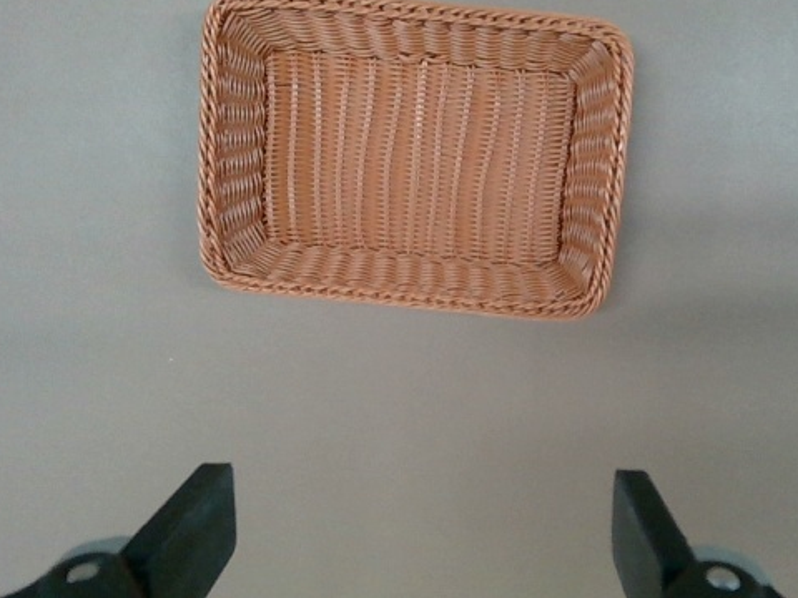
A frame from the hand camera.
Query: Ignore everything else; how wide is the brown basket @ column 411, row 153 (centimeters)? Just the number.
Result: 24.2
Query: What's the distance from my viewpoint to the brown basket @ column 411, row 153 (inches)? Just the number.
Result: 22.7
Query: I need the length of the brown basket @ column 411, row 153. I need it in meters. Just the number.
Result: 0.340
